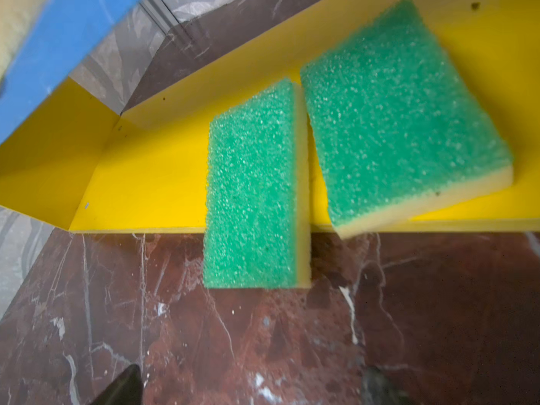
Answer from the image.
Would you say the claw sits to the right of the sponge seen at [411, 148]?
No
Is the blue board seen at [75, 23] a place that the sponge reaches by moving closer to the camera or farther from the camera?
closer
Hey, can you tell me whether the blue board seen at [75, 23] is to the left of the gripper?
Yes
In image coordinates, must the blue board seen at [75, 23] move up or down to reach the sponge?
down
